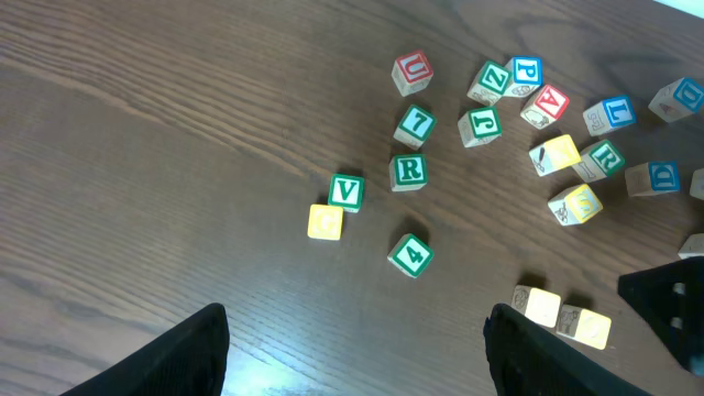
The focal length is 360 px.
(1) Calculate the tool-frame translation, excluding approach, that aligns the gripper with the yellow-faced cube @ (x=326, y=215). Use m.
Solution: left 0.026, down 0.088
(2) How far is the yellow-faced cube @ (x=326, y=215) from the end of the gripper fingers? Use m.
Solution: 0.239
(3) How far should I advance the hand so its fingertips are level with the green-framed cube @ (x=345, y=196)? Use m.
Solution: 0.232
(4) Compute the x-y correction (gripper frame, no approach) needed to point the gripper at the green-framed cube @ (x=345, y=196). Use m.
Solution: left 0.008, down 0.074
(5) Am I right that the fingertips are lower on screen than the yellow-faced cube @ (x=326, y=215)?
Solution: yes
